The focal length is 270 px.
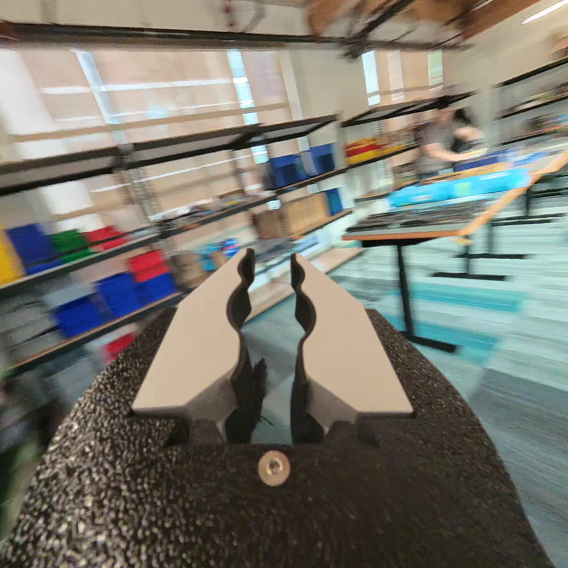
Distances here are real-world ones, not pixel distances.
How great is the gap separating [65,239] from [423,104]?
5219mm

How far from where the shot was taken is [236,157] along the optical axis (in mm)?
3063

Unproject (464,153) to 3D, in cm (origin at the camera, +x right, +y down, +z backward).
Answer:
(151.5, -110.8, -233.6)

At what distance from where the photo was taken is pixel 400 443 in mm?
58

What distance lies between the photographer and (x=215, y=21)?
9.083 feet

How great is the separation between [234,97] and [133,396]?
3736 mm

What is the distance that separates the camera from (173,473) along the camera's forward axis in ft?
0.157

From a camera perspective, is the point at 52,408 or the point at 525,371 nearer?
the point at 525,371

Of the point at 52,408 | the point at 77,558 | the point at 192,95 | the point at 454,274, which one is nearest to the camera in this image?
the point at 77,558

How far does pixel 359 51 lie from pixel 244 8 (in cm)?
181.3

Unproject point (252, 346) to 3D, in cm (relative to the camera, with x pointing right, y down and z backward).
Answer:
(-29.2, 55.6, -238.3)

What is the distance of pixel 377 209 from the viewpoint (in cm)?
494.7

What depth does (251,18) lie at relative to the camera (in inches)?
119.79

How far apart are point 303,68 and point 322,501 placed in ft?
15.048

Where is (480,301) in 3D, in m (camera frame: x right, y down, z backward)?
(1.456, 0.131, -2.067)

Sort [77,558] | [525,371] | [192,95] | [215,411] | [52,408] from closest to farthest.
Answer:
[77,558], [215,411], [525,371], [52,408], [192,95]

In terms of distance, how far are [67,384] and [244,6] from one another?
163.52 inches

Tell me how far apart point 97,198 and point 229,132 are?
1.326 m

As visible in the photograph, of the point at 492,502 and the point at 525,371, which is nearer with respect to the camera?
the point at 492,502

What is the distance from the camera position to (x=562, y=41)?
191.77 inches

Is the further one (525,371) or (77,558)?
(525,371)

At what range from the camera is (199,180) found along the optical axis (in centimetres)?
291.2

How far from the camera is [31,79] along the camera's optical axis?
1.969 metres
